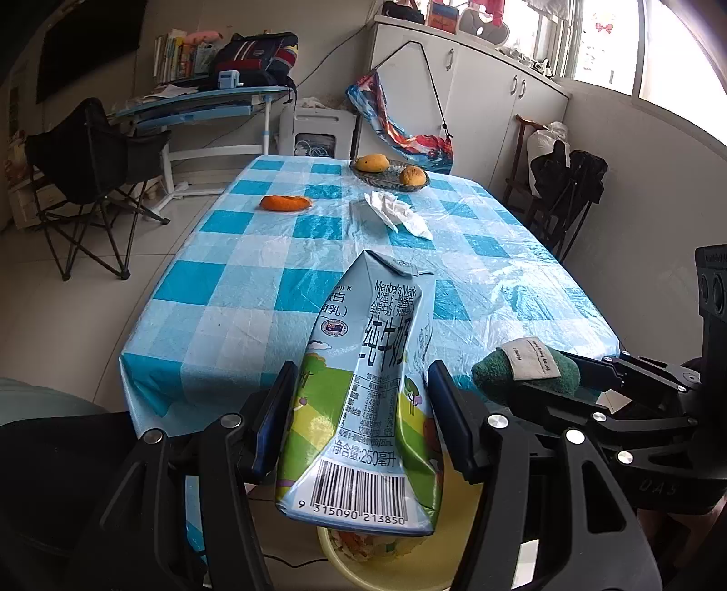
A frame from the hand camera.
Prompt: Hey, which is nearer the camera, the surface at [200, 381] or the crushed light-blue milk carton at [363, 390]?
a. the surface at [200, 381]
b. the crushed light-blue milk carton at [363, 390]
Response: b. the crushed light-blue milk carton at [363, 390]

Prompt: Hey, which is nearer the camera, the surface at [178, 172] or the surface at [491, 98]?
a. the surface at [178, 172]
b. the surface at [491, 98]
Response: b. the surface at [491, 98]

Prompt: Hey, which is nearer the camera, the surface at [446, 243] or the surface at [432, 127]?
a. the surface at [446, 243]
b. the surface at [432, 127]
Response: a. the surface at [446, 243]

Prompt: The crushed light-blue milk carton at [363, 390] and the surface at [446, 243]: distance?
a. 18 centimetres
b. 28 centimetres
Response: b. 28 centimetres

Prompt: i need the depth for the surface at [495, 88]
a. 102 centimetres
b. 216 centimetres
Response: a. 102 centimetres

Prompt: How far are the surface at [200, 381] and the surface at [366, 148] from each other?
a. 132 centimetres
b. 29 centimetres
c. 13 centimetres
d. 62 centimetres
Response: a. 132 centimetres

